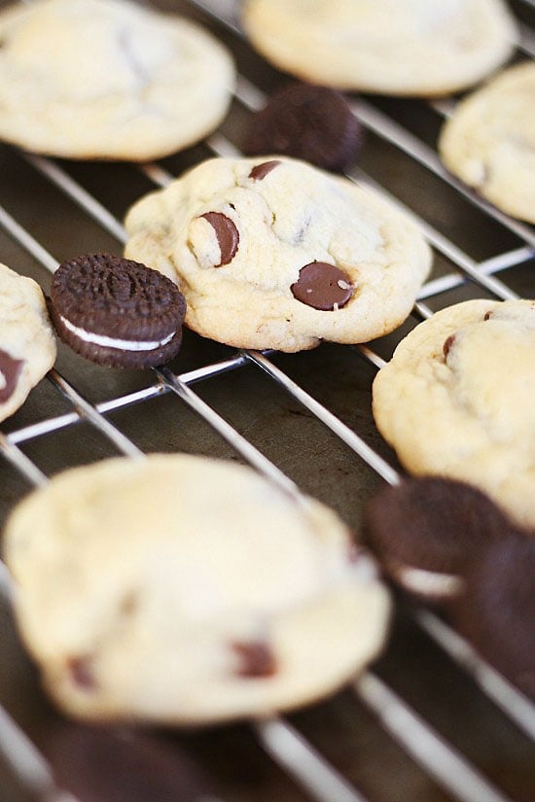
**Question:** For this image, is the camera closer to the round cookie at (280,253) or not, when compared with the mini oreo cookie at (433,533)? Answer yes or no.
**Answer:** no

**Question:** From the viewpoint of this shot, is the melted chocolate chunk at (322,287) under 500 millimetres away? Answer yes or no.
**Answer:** yes

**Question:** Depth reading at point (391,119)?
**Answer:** Point (391,119) sits about 435 millimetres away.

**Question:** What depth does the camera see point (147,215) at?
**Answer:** 367 millimetres, roughly.

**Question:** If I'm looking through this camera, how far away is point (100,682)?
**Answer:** Somewhere near 272 millimetres.

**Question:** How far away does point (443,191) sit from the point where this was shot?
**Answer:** It's 410 millimetres away.

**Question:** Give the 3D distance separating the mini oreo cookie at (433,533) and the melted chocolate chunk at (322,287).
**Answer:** Somewhere around 72 millimetres.

